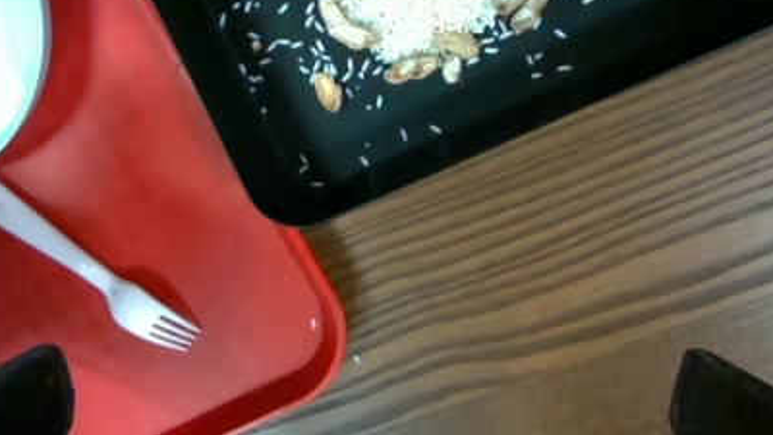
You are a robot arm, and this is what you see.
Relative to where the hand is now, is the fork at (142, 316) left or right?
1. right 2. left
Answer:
2
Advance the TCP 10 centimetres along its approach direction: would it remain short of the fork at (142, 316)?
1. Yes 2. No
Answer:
1
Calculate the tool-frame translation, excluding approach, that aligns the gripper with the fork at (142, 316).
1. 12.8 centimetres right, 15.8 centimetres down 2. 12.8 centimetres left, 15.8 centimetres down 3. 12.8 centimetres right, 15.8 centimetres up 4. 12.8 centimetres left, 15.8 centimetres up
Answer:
2
